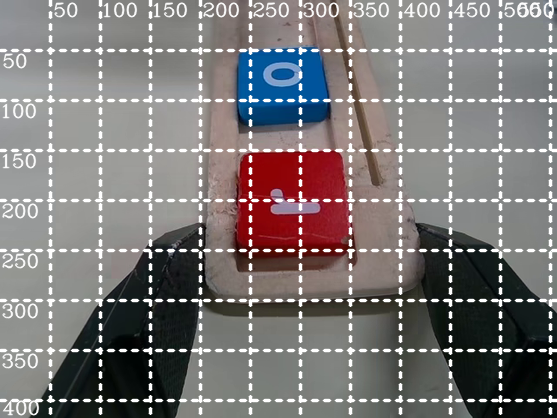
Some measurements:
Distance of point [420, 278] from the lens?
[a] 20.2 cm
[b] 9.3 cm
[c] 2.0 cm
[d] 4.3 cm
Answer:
b
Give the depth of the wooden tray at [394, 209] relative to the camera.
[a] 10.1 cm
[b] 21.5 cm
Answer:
a
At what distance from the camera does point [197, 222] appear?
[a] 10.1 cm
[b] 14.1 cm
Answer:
a
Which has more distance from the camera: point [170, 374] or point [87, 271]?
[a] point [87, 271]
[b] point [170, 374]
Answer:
a
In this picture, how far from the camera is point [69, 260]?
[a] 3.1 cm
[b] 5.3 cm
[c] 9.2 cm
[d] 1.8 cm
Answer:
c
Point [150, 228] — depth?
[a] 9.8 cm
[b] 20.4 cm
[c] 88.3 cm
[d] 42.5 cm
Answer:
a
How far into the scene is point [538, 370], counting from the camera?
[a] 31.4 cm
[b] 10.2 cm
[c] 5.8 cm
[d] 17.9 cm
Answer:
c
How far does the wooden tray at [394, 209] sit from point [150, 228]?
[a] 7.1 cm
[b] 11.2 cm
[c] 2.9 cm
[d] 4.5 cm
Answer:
a
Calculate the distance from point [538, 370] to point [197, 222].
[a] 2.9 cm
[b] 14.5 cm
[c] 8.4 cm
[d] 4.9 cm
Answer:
c
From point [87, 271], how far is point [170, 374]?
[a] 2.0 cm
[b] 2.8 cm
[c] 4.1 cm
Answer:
c
